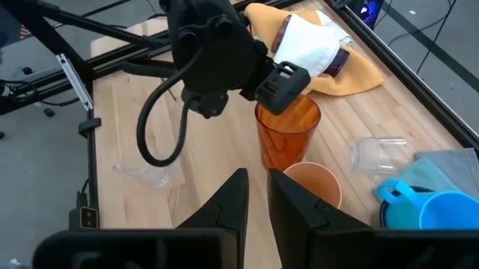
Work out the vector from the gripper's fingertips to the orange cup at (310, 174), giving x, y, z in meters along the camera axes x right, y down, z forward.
(0.088, 0.033, 0.219)
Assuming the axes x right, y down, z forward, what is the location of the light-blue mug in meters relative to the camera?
(0.270, 0.097, 0.317)
